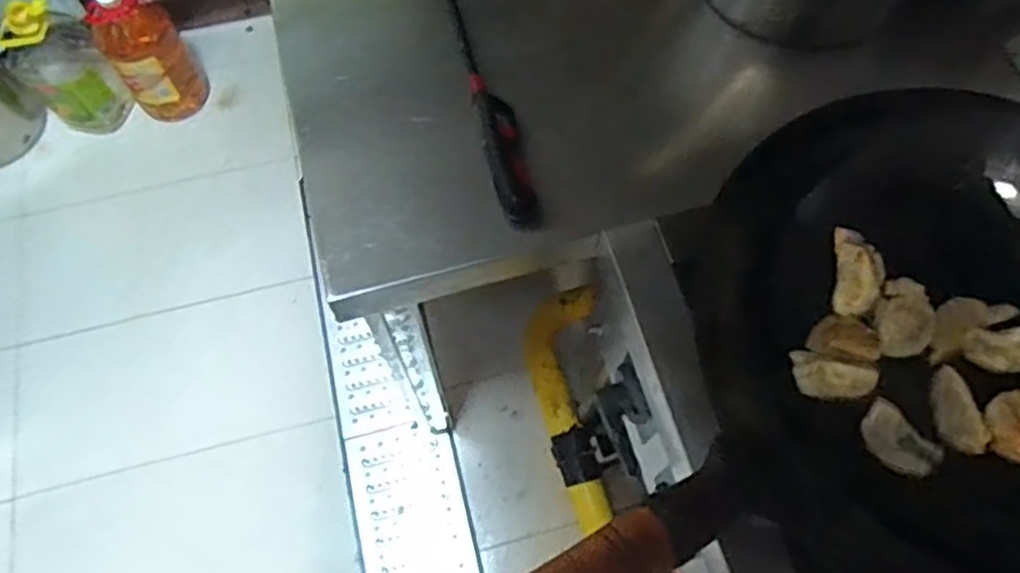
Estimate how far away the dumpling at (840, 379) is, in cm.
57.6
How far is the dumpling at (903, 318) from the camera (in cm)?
60.7
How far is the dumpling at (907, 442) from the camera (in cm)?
55.0
